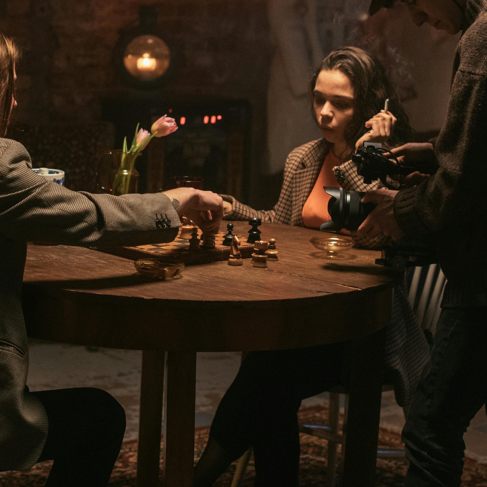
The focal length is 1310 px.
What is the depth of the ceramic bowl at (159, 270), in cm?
275.0
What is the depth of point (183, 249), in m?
2.98
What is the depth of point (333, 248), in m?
3.15
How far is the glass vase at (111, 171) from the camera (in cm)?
316.2
